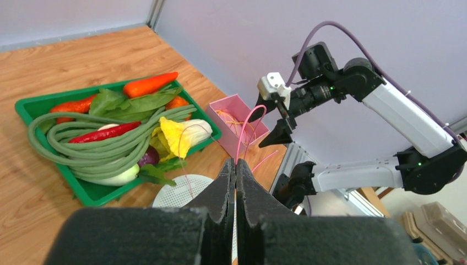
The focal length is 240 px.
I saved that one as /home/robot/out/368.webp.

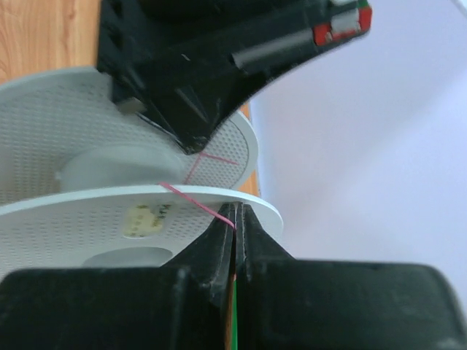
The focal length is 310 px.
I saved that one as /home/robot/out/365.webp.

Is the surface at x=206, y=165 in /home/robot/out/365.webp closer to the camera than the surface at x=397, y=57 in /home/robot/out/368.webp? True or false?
true
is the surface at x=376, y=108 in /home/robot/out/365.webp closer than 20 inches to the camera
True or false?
false
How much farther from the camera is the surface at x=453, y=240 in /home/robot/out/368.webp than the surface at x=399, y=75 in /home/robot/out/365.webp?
47.6 inches
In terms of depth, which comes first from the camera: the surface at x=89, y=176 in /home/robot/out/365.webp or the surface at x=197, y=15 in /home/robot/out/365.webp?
the surface at x=197, y=15 in /home/robot/out/365.webp
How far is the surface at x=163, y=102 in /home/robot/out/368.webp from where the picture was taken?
23.6 inches
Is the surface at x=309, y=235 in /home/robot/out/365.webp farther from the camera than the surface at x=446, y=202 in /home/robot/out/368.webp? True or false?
false
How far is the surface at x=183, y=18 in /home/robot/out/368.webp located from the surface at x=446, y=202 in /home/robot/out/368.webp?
96.8 inches
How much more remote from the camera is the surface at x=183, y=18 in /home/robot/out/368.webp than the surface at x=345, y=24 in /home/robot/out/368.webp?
7.4 inches
